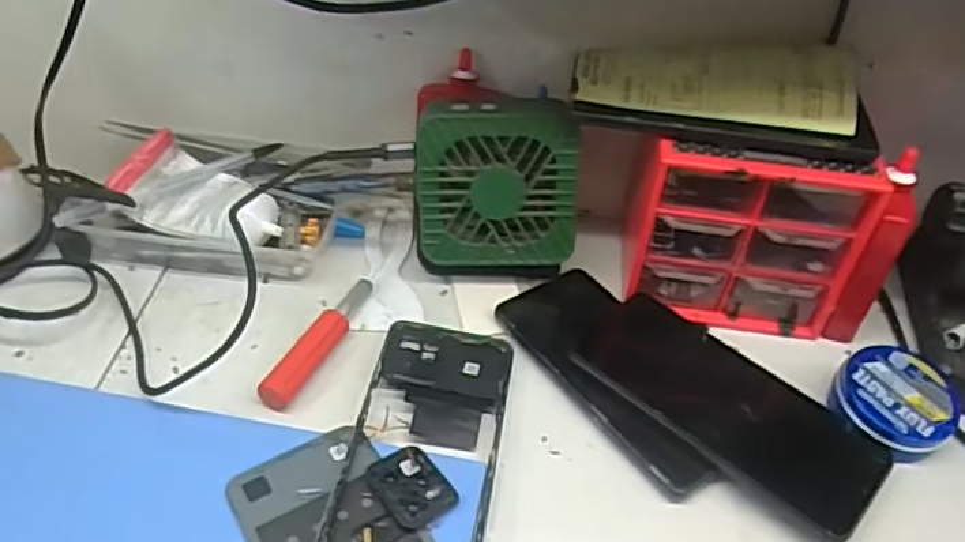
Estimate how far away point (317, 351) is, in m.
0.451
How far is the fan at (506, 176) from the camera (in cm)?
48.8
